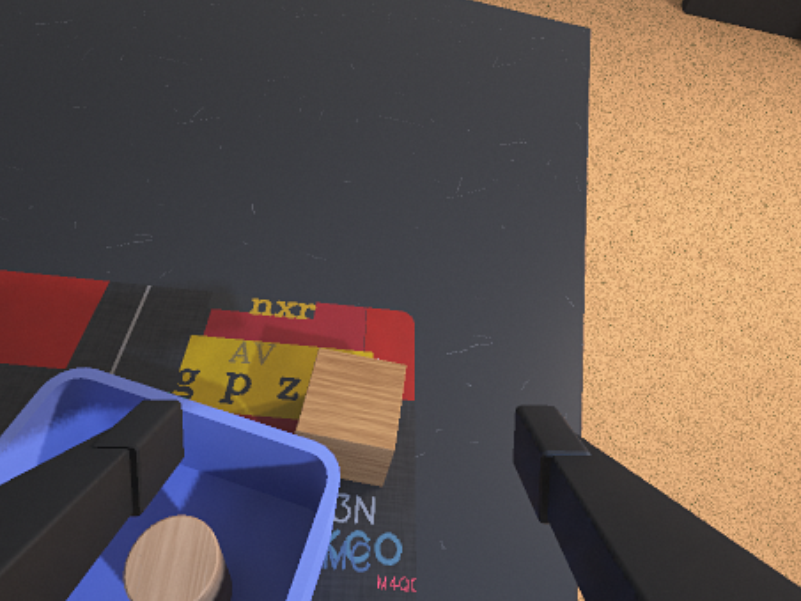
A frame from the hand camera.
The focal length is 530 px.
Query: If the jaws kept going straight ahead, would they pass within 4 cm of the cylinder? (Y/N)
Result: N.
Query: Along the approach direction, how far is the cylinder past the fingertips? I need it in centimetres.
Result: The cylinder is 3.3 cm ahead.
Query: In the wrist cam view, is the bin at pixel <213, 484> up or down from where the gripper points, and by how much? I need it in centimetres.
Result: Should be 7.6 cm down.
Query: Estimate the left/right move needed to align the gripper with the bin. I need it in centimetres.
Result: 7.1 cm left to line up with the bin.
Query: How far does the spot at pixel <103, 360> sit to either side of the jaws? I need it in centimetres.
Result: Roughly 14.3 cm left.
